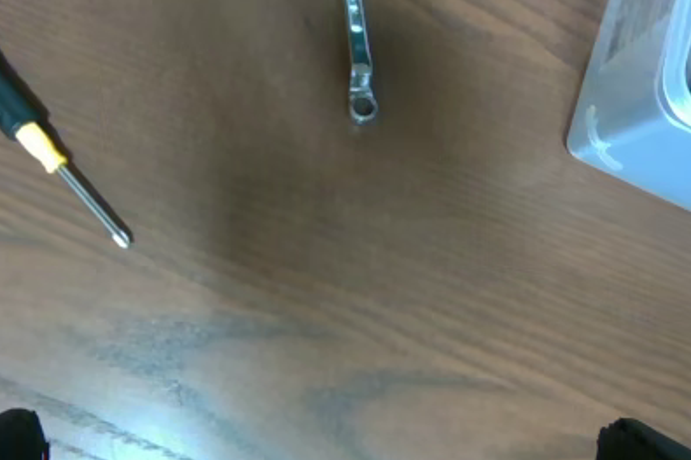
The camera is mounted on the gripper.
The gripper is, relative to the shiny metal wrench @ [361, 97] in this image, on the left.
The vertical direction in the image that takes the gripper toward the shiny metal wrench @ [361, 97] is up.
